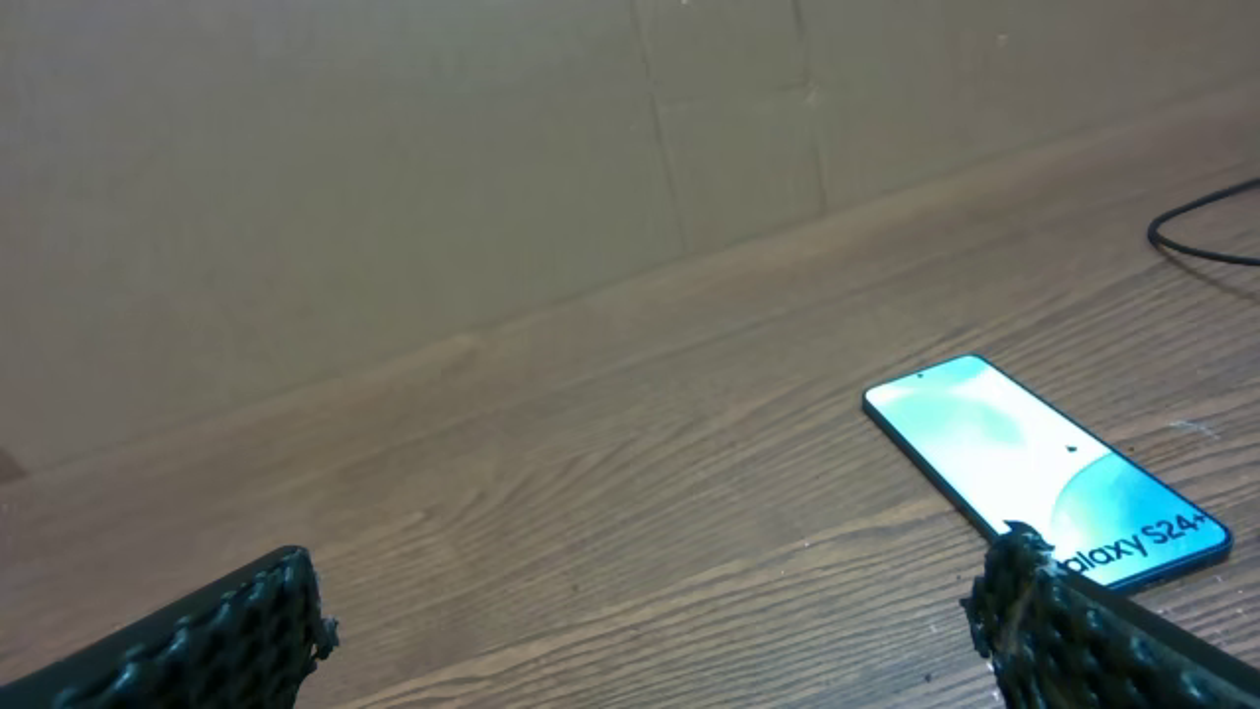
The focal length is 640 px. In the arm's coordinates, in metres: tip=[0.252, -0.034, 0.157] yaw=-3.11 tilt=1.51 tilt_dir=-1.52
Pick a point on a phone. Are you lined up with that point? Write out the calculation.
Phone: at (1008, 455)
Where the gripper would land if it went straight down: below the picture
Gap right in the picture ≈ 0.149 m
Gap up in the picture ≈ 0.175 m
Picture right, in the arm's axes = (cos(yaw), sin(yaw)) = (cos(-3.11), sin(-3.11)) = (-1.000, -0.032)
Picture up, in the arm's axes = (-sin(yaw), cos(yaw)) = (0.032, -1.000)
Move = gap right × picture right + gap up × picture up = 0.149 × (-1.000, -0.032) + 0.175 × (0.032, -1.000) = (-0.143, -0.180) m
New position = tip + move = (0.252, -0.034) + (-0.143, -0.180) = (0.109, -0.214) m
Length of the move = √((-0.143)² + (-0.180)²) = 0.230 m
Lined up (within 0.02 m)? 0.230 ≥ 0.02, so no
